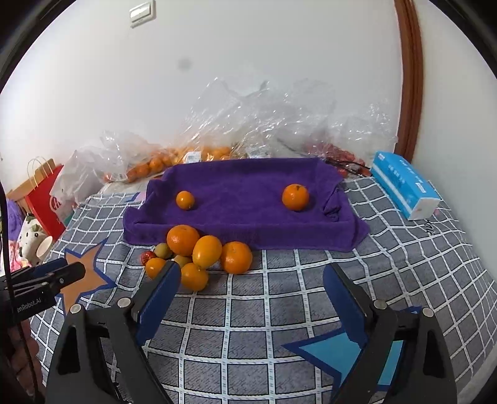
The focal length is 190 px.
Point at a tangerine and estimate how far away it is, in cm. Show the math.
Pixel: (295, 194)
Edges: (282, 194), (308, 200)
Size in pixels = sqrt((308 - 282)^2 + (200 - 194)^2) = 27 px
Physical size ≈ 4.3 cm
Depth = focal length * physical size / size in pixels = 190 * 4.3 / 27 = 30.3 cm
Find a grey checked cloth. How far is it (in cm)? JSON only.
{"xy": [216, 350], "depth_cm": 15.0}
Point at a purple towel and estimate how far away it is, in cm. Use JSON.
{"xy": [239, 205], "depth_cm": 32.9}
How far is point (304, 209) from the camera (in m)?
0.308
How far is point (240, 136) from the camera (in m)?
0.445
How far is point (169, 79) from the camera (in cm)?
40.6
